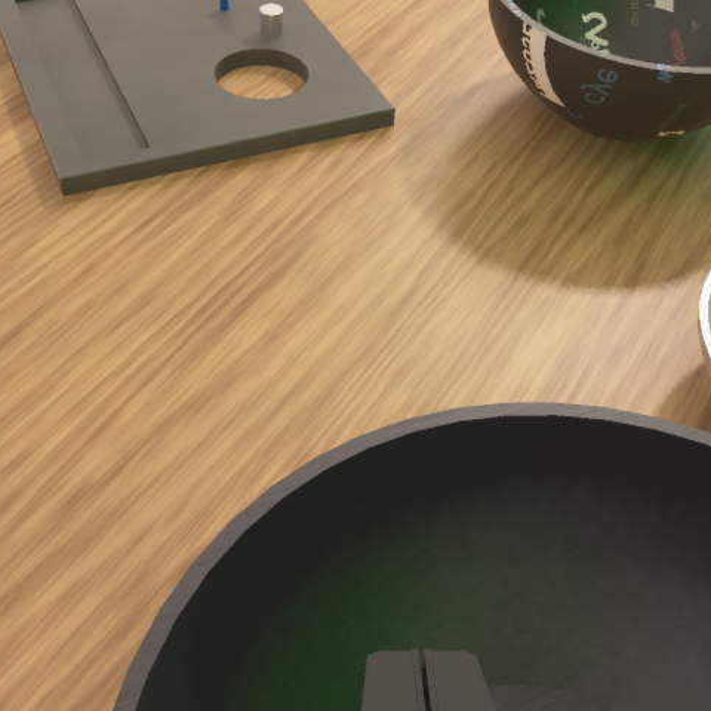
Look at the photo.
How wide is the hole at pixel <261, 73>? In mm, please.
42 mm
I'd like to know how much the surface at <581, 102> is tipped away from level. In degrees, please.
59 deg
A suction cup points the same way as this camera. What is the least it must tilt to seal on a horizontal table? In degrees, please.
43 deg
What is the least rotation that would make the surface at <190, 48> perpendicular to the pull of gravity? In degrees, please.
0 deg
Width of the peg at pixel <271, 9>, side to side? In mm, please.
11 mm
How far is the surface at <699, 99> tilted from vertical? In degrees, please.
17 deg
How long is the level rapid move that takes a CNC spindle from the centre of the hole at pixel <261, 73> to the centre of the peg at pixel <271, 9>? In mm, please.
36 mm
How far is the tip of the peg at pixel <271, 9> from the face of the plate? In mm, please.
11 mm
